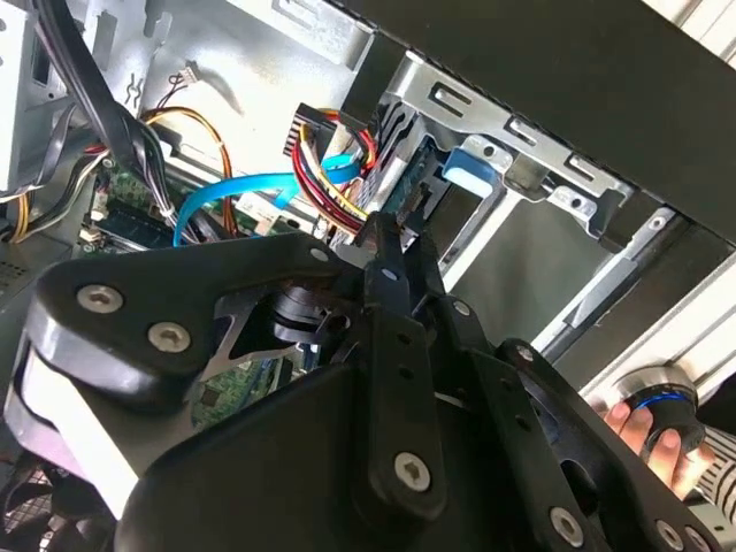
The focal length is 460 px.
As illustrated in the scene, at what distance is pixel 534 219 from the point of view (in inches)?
9.93

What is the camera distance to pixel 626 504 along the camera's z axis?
0.083m

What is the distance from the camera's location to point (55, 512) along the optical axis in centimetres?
32.2

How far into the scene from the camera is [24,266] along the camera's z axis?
30.7cm

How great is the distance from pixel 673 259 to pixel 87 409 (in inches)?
6.35

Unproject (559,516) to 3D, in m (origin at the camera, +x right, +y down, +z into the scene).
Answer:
(0.029, 0.036, 0.067)

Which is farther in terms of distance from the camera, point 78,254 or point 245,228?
point 78,254

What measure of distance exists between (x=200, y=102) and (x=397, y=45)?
0.212 m

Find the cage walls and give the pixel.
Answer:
(529, 155)

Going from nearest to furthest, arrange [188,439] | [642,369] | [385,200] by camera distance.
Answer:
1. [188,439]
2. [385,200]
3. [642,369]

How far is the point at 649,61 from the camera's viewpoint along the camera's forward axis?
0.115m

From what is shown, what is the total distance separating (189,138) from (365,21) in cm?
21.9

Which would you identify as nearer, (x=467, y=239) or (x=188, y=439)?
(x=188, y=439)

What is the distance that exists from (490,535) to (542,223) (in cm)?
20.1

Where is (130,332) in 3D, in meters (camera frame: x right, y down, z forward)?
(-0.035, 0.009, 0.067)

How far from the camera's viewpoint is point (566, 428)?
0.334 feet

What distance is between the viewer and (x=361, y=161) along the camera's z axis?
8.61 inches

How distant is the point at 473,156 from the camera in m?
0.146
